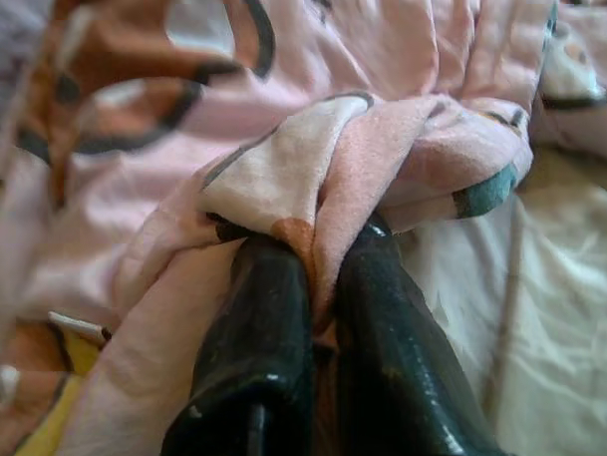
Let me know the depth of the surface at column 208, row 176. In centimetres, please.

About 10.6 centimetres.

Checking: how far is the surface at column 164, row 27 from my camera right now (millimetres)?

Its depth is about 175 millimetres.

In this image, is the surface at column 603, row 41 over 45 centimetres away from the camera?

Nope

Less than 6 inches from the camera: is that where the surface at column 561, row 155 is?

Nope

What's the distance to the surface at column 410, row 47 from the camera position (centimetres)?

22.2 centimetres or so.

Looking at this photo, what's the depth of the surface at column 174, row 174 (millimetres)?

The surface at column 174, row 174 sits about 142 millimetres away.

